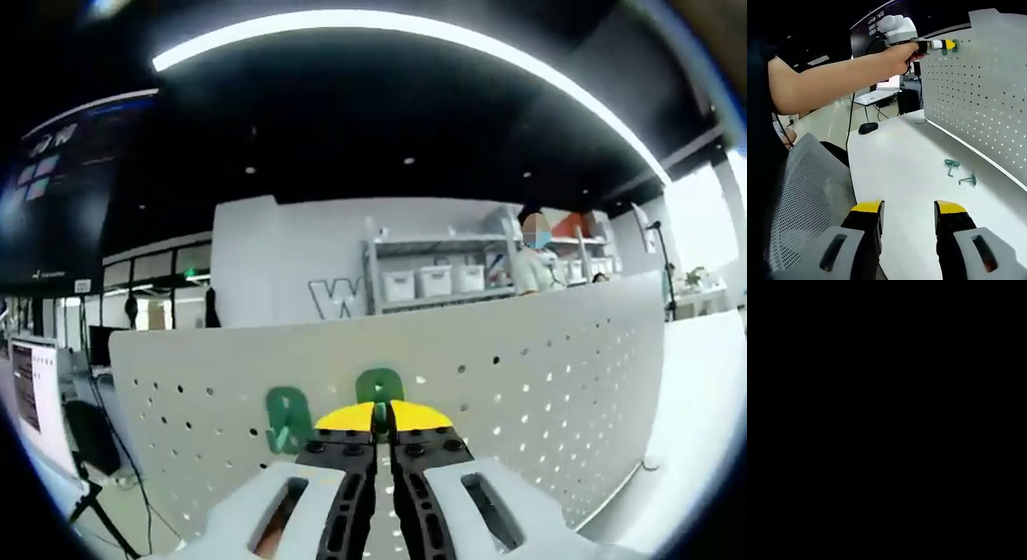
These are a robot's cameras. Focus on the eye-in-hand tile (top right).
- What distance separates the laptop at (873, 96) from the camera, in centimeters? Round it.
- 81 cm.
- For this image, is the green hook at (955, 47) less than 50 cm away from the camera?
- Yes.
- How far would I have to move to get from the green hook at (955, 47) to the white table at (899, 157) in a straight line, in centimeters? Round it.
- 39 cm.
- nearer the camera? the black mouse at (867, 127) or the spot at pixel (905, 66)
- The spot at pixel (905, 66).
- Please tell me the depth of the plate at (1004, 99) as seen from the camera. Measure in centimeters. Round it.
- 17 cm.
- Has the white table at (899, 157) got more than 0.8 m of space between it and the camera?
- No.
